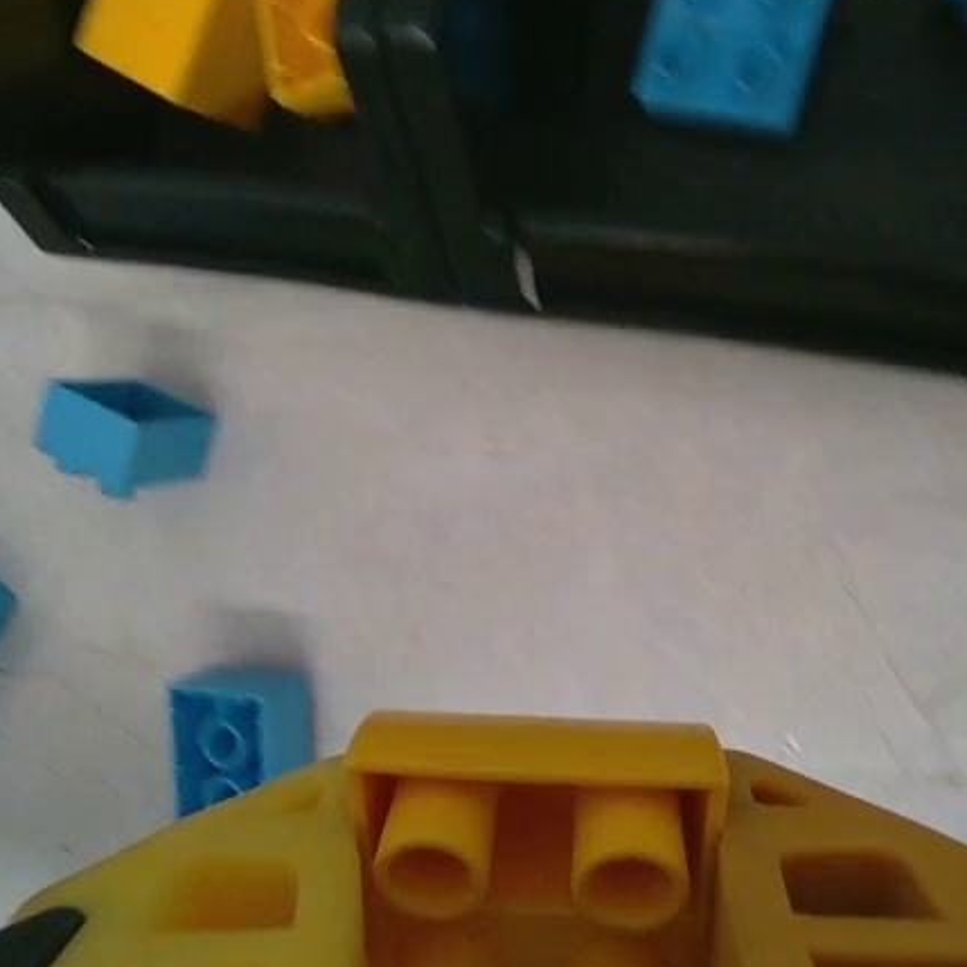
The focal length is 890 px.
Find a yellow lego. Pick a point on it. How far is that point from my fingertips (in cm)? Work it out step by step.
Where the fingertips would meet: pixel (537, 810), depth ≈ 9.3 cm
Yellow lego: pixel (165, 21), depth ≈ 20.3 cm
Ahead = object depth − fingertip depth = 20.3 − 9.3 = 11.0 cm
Right of the fingertips ≈ -8.4 cm
Down from the fingertips ≈ -14.0 cm
Straight-line distance = √(ahead² + right² + down²) = √(11.0² + (-8.4)² + (-14.0)²) = 19.7 cm
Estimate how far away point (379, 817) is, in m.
0.075
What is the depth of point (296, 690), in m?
0.241
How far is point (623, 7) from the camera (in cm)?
19.6
